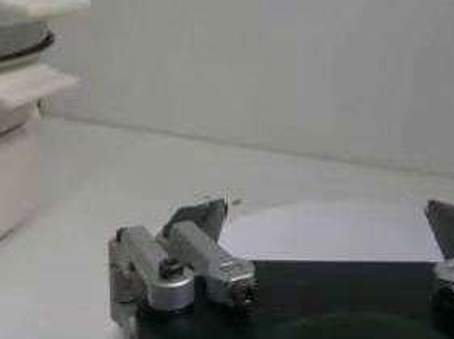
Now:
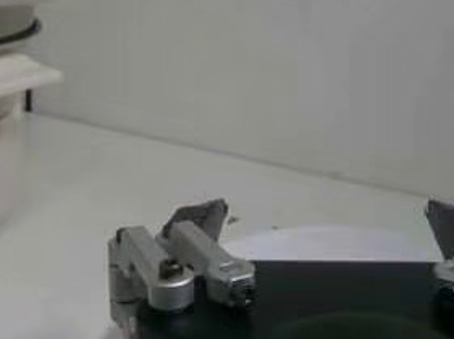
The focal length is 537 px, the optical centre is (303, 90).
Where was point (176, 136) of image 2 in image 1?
[179, 129]
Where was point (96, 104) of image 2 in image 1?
[101, 103]
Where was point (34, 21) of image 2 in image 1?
[48, 34]
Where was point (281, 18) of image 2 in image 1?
[270, 15]
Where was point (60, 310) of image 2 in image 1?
[91, 285]
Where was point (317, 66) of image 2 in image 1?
[306, 58]
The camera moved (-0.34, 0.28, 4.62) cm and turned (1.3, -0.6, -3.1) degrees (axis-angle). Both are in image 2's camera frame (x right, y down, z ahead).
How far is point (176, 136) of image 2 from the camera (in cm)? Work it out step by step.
In image 1: (179, 129)
Lens distortion: small
With the camera's turn undone = (179, 129) rotated by (-1.3, 0.6, 3.1) degrees = (182, 135)
Shift in x = 182 − 176 = 6 px, too small to triangulate
Depth by eye ≈ 62.2 cm
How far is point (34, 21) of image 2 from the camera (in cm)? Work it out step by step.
In image 1: (48, 34)
Lens distortion: small
With the camera's turn undone = (48, 34) rotated by (-1.3, 0.6, 3.1) degrees = (58, 33)
Shift in x = 58 − 34 = 24 px
Pixels from centre = 58 − 303 = -245 px
Depth = (focal length × move right − pixels from centre × move ahead) / shift = (537 × (-0.34) − (-245) × 4.62) / 24 = (-182.58 − (-1131.9)) / 24 = 949.32 / 24 = 39.6 cm
